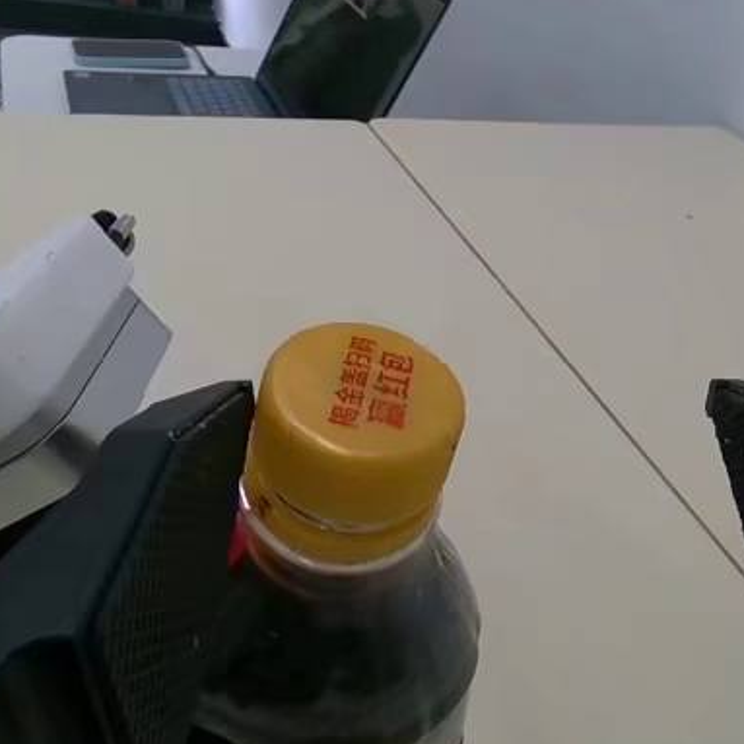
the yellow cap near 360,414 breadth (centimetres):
2.6
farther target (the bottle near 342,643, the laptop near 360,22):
laptop
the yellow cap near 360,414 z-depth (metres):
0.098
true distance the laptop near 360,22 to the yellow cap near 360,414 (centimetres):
87.0
